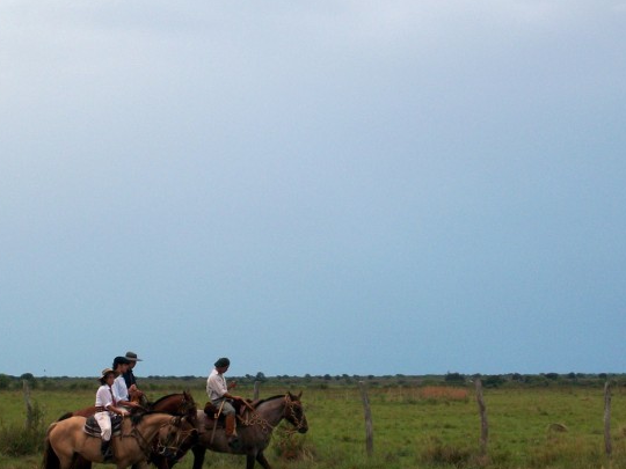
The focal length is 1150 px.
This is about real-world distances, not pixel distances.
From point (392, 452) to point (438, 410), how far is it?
23.8 meters

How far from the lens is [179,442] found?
1838 cm

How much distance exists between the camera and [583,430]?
122 ft

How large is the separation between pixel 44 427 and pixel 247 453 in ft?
22.2

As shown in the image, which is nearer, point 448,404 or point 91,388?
point 448,404

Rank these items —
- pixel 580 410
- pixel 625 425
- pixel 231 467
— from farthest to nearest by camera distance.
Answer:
1. pixel 580 410
2. pixel 625 425
3. pixel 231 467

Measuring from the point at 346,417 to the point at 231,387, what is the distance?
24.9 metres

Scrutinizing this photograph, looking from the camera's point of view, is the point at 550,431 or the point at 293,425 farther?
the point at 550,431

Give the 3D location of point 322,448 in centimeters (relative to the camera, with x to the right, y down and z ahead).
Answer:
(20, 432, 2308)

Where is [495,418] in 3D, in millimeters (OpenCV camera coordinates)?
(6983, 7065, 44200)

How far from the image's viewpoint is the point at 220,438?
19.3 meters

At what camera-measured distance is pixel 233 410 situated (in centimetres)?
1923

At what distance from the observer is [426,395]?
5997 centimetres

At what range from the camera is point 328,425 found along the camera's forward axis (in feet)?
128

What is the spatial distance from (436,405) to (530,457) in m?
30.8

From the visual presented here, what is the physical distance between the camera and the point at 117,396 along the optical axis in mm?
18574

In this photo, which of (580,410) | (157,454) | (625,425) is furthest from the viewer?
(580,410)

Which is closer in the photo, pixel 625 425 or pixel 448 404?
pixel 625 425

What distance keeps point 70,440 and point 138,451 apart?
1.08 metres

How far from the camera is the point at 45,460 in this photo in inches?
711

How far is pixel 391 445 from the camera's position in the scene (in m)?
30.6

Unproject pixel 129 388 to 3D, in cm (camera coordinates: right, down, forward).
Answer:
(-313, 263, 1942)

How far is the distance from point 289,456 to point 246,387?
49.4 metres
